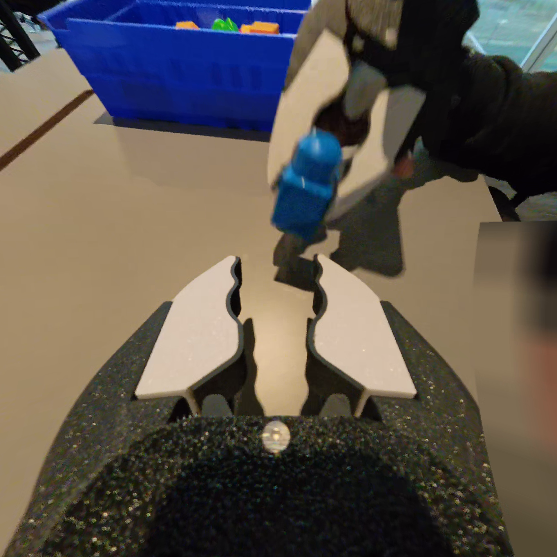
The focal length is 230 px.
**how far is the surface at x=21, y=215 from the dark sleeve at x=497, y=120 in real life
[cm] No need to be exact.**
about 51 centimetres

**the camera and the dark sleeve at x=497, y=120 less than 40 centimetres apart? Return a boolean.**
true

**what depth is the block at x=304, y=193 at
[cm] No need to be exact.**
about 14 centimetres

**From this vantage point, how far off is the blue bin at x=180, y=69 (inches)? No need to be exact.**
about 11 inches

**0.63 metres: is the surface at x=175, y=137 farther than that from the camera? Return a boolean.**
false

